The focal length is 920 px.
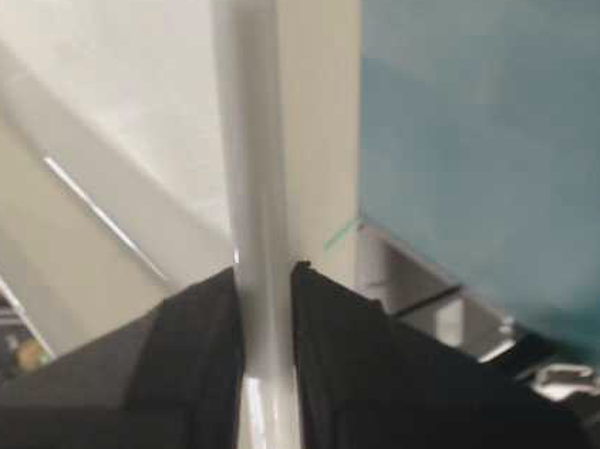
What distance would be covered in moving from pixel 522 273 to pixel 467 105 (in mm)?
108

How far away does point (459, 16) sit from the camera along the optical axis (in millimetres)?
523

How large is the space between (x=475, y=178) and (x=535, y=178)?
0.053m

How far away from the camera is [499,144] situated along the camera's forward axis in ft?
1.769

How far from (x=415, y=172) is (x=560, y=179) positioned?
0.133 m

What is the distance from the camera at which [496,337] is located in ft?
2.018

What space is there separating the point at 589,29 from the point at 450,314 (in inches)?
9.95

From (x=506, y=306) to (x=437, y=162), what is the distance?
0.102 meters

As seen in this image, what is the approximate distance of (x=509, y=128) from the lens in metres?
0.527

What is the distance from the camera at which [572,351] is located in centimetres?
56.1

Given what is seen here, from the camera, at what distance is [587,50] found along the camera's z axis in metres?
0.455

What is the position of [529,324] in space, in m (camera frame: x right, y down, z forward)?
(0.144, 0.063, 0.585)

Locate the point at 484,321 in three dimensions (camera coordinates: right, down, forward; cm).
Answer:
(12.2, 6.5, 62.0)

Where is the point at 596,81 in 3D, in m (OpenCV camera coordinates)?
(0.143, -0.069, 0.458)

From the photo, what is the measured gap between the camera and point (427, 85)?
1.886 ft

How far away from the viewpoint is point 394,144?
63.2cm

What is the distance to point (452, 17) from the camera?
52.8cm
